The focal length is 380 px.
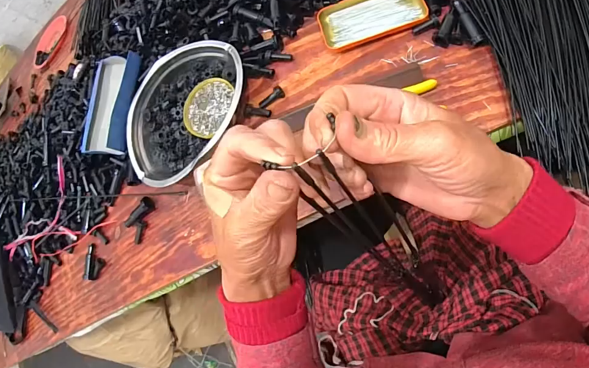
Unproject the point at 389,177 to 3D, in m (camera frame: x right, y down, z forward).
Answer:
(0.064, -0.005, 0.249)

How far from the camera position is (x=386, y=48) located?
18.51 inches

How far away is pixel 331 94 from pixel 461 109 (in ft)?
0.92

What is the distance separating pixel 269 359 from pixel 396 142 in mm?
216

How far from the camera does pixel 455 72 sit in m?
0.43

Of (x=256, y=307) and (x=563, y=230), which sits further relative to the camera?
(x=256, y=307)

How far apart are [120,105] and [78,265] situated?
33.0 cm

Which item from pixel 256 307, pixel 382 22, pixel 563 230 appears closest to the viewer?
pixel 563 230

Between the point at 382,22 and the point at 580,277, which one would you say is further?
the point at 382,22

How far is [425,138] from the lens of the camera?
18.7 cm

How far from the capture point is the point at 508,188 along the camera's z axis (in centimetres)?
21.1

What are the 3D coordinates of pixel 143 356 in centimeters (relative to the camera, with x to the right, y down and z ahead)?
(-50.3, 52.2, 103.0)

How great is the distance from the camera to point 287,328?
0.30 m

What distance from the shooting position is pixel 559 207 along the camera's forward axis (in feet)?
0.72

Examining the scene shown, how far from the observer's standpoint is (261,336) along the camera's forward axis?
29.0 cm

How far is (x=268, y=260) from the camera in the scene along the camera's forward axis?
0.25 metres

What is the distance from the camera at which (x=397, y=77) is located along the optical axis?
451mm

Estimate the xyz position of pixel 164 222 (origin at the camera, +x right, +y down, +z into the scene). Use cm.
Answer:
(-20.6, 5.7, 56.2)

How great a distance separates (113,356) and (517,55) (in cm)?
125.7

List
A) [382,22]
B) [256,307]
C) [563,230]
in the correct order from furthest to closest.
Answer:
[382,22] → [256,307] → [563,230]

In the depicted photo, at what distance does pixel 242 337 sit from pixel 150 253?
0.33m

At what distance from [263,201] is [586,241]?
0.24m
